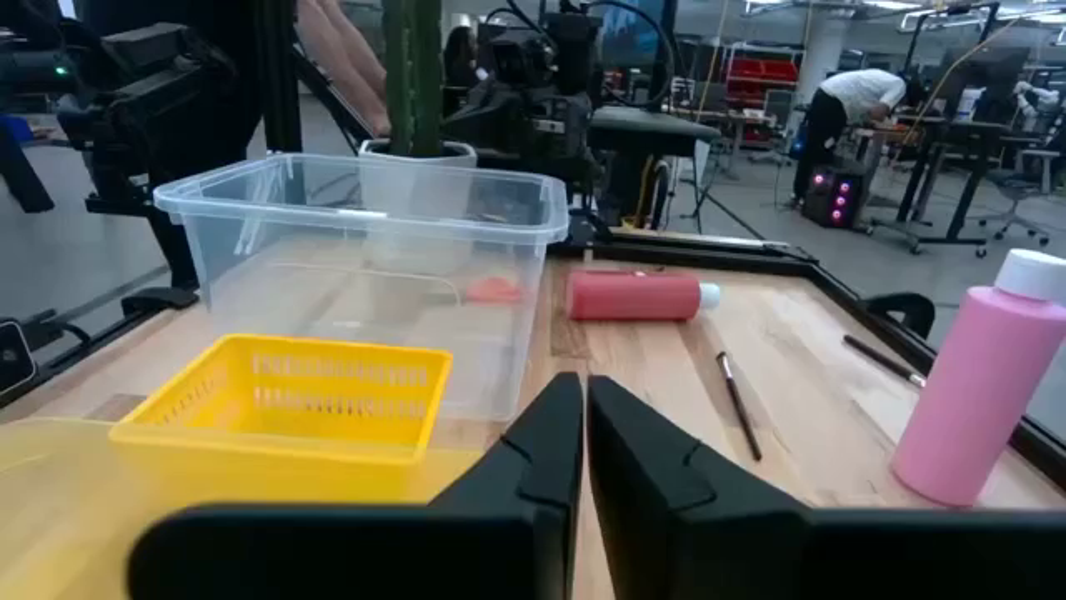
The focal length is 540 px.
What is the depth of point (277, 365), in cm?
35.4
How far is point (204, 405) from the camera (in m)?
0.32
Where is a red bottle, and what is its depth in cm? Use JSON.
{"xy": [608, 294], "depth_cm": 54.7}
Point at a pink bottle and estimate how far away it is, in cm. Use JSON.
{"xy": [1008, 330], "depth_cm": 30.5}
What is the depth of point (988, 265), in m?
3.69
